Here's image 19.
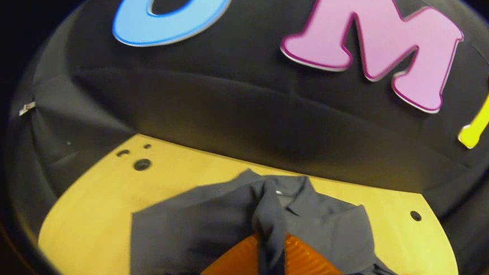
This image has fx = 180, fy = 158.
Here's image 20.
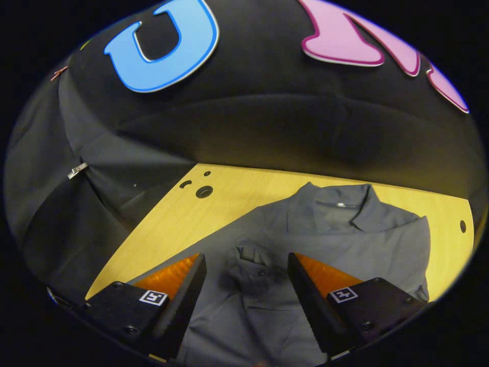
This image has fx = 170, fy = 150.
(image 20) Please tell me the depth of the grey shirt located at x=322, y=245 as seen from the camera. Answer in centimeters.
26 centimetres
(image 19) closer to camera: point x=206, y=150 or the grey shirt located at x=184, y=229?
the grey shirt located at x=184, y=229
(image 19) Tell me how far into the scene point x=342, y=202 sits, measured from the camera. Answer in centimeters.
34 centimetres
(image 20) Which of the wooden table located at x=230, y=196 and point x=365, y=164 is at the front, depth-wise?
point x=365, y=164
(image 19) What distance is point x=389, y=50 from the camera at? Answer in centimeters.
18 centimetres
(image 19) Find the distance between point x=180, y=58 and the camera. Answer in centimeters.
31 centimetres
